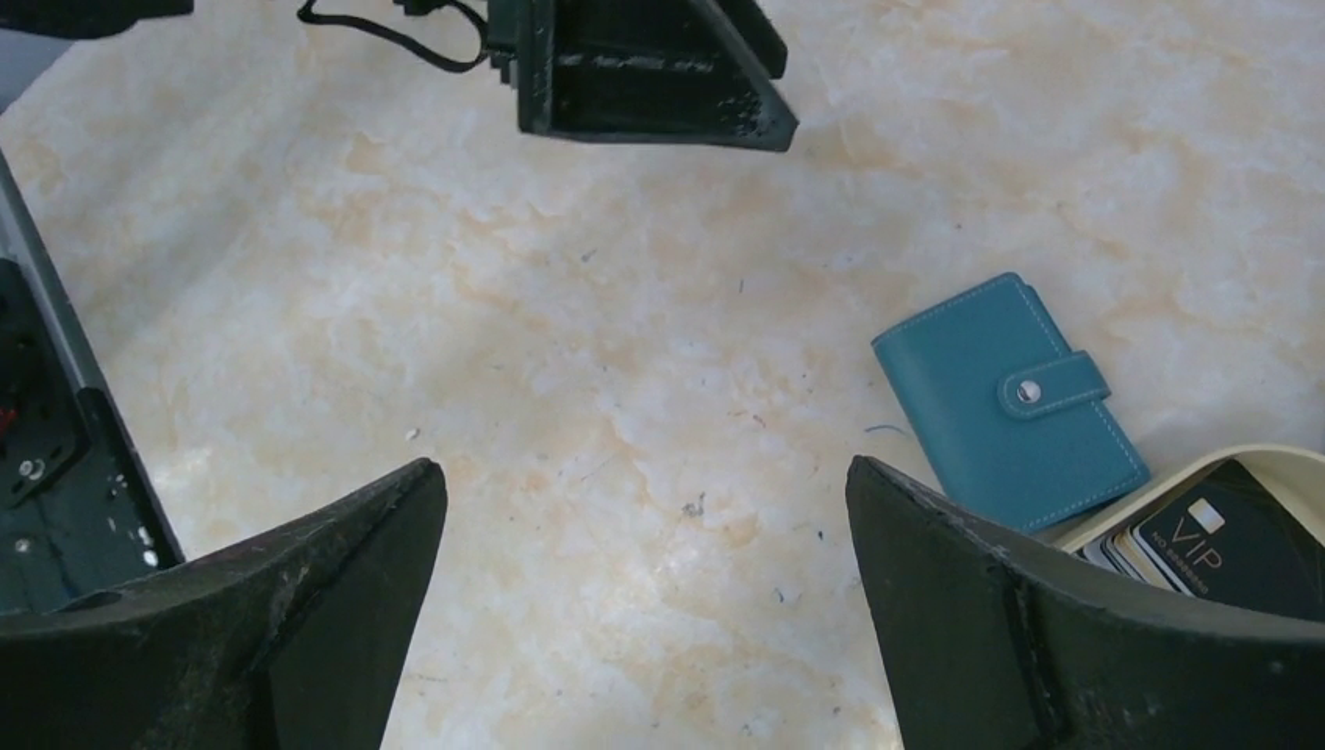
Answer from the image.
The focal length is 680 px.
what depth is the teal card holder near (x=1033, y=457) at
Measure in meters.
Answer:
0.281 m
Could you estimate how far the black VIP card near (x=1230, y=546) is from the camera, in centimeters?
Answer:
24.5 cm
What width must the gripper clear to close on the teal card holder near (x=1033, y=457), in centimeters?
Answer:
7.8 cm
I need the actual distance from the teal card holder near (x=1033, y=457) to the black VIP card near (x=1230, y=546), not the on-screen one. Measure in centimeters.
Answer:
7.0 cm
